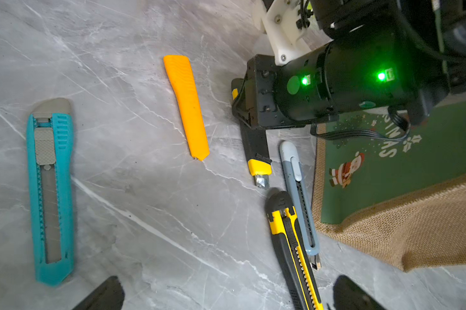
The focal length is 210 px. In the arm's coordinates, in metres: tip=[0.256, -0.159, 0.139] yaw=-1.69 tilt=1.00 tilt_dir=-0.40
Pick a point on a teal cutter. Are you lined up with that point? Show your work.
Teal cutter: pixel (50, 121)
Where the gripper would land, going straight down: (171, 286)
Offset right in the image ≈ -0.129 m
Offset up in the image ≈ 0.129 m
Image right, in the arm's axes = (cos(yaw), sin(yaw)) = (cos(-1.69), sin(-1.69)) = (-0.119, -0.993)
Image up, in the arm's axes = (-sin(yaw), cos(yaw)) = (0.993, -0.119)
Move = offset right × image right + offset up × image up = -0.129 × (-0.119, -0.993) + 0.129 × (0.993, -0.119) = (0.143, 0.113) m
New position = tip + move = (0.256, -0.159) + (0.143, 0.113) = (0.399, -0.046) m
Distance to move = √(0.143² + 0.113²) = 0.182 m
Lined up (within 0.02 m)? 0.182 ≥ 0.02, so no
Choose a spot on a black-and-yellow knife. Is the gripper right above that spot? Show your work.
Black-and-yellow knife: pixel (295, 263)
Where the gripper would land, going straight down: (171, 286)
Offset right in the image ≈ 0.136 m
Offset up in the image ≈ 0.021 m
Image right, in the arm's axes = (cos(yaw), sin(yaw)) = (cos(-1.69), sin(-1.69)) = (-0.119, -0.993)
Image up, in the arm's axes = (-sin(yaw), cos(yaw)) = (0.993, -0.119)
Move = offset right × image right + offset up × image up = 0.136 × (-0.119, -0.993) + 0.021 × (0.993, -0.119) = (0.005, -0.138) m
New position = tip + move = (0.256, -0.159) + (0.005, -0.138) = (0.261, -0.297) m
Distance to move = √(0.005² + (-0.138)²) = 0.138 m
Lined up (within 0.02 m)? 0.138 ≥ 0.02, so no
